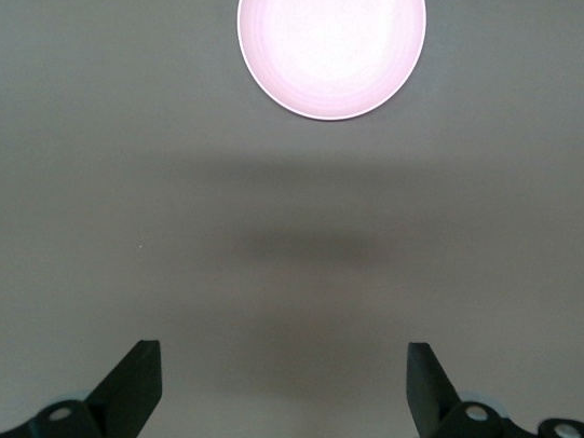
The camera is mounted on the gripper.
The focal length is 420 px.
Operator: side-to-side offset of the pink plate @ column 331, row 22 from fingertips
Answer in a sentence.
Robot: I need to move sideways to line up with the pink plate, and the move is 31 mm to the right.
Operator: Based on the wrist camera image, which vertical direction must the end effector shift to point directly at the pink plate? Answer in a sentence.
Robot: To face the pink plate head-on, the arm should shift in its camera frame up.
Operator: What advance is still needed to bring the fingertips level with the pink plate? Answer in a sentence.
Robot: The pink plate lies ahead of the gripper tips, along the gripper axis, by 311 mm.
